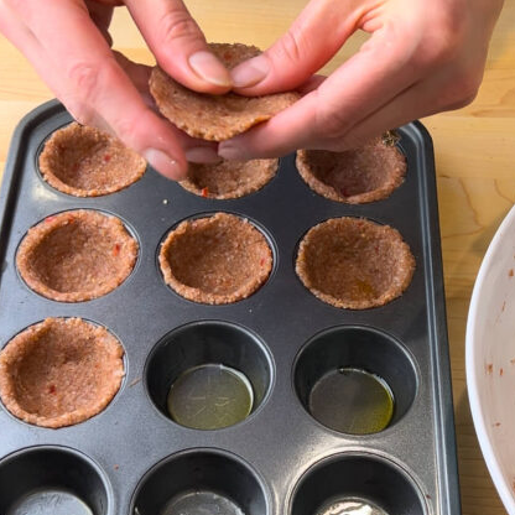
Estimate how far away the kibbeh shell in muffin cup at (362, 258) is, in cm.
43.8
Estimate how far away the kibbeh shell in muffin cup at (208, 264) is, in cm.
43.9
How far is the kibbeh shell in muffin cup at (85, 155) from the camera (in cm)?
45.9
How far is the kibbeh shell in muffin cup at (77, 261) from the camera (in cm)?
43.3
